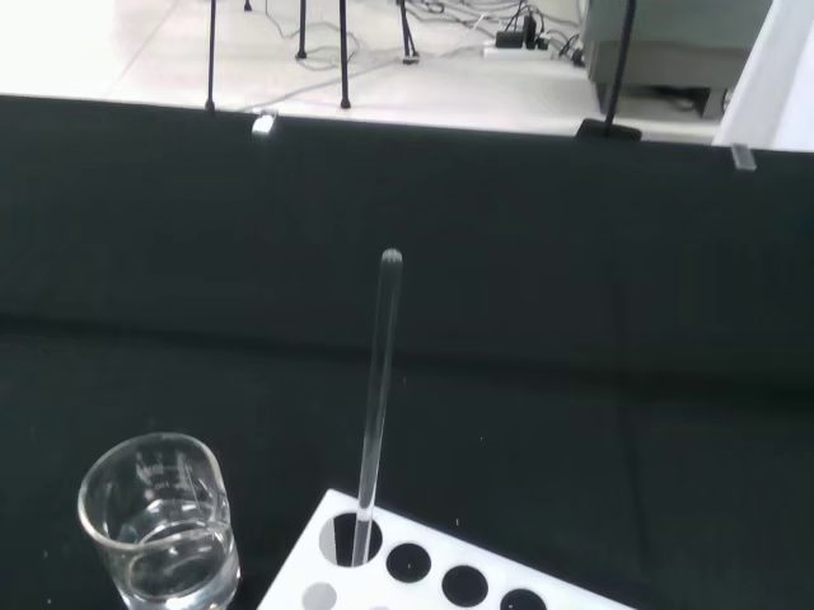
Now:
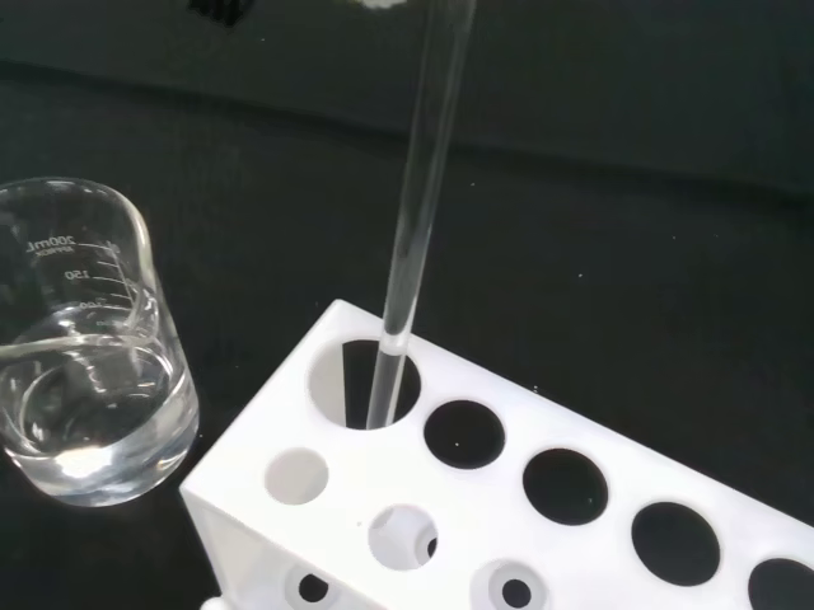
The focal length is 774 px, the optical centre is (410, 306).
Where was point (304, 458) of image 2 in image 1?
[322, 587]
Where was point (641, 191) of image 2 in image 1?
[520, 370]
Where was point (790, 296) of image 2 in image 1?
[620, 437]
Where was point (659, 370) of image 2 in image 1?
[537, 499]
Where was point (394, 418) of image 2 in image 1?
[368, 559]
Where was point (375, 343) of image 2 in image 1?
[354, 514]
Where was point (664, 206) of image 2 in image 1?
[536, 379]
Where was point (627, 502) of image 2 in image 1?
[498, 591]
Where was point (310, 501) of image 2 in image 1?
out of view
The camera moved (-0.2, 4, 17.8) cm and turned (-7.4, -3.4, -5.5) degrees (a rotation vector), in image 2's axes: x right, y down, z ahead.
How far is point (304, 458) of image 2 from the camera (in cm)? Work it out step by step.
In image 1: (322, 587)
Lens distortion: small
Without the rotation = (322, 587) rotated by (7.4, 3.4, 5.5) degrees = (350, 470)
Disparity in x = 350 − 304 = 46 px
Pixels from centre = 350 − 410 = -60 px
Depth = (focal length × move right − pixels from centre × move ahead) / disparity = (774 × (-0.2) − (-60) × 17.8) / 46 = (-154.8 − (-1068)) / 46 = 913.2 / 46 = 19.9 cm
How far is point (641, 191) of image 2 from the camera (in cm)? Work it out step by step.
In image 1: (520, 370)
Lens distortion: small
Without the rotation = (520, 370) rotated by (7.4, 3.4, 5.5) degrees = (565, 283)
Disparity in y = 283 − 191 = 92 px
Pixels from centre = 283 − 306 = -23 px
Depth = (focal length × move down − pixels from centre × move ahead) / disparity = (774 × 4 − (-23) × 17.8) / 92 = (3096 − (-409.4)) / 92 = 3505.4 / 92 = 38.1 cm
